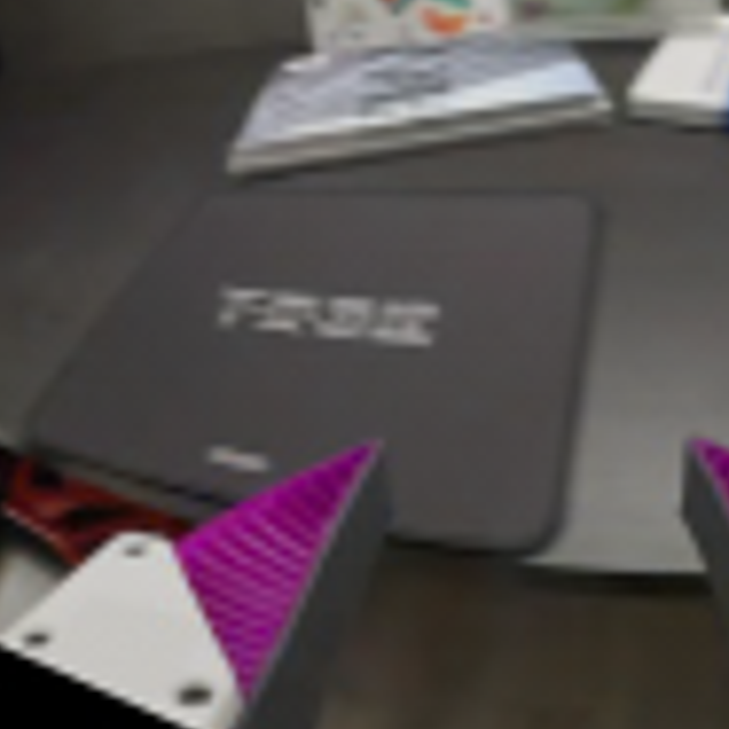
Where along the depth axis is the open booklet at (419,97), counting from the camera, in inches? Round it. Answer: ~22 inches
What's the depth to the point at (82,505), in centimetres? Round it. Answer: ~67 centimetres
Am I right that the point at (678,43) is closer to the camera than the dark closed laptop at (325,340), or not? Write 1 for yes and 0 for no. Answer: 0
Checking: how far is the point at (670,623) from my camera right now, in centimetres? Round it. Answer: ~112 centimetres
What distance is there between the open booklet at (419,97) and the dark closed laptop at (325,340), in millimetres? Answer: ~285 millimetres
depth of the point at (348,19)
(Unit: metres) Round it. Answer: ~0.67 metres
